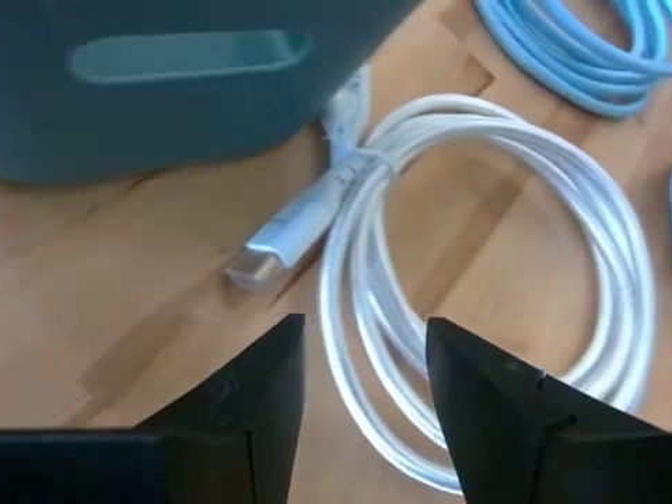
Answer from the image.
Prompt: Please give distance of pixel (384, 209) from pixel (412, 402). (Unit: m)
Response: 0.072

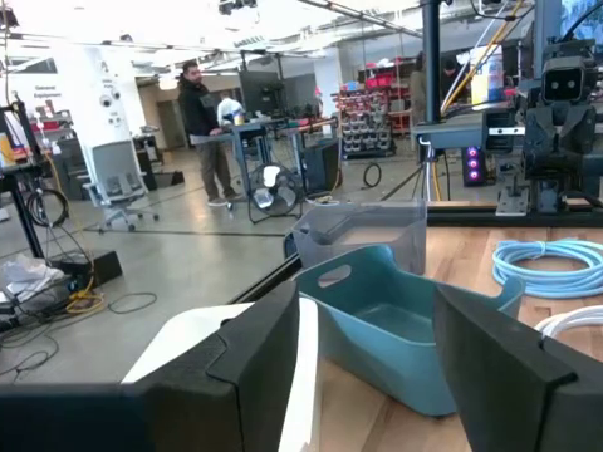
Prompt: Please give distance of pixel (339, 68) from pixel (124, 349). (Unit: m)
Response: 3.914

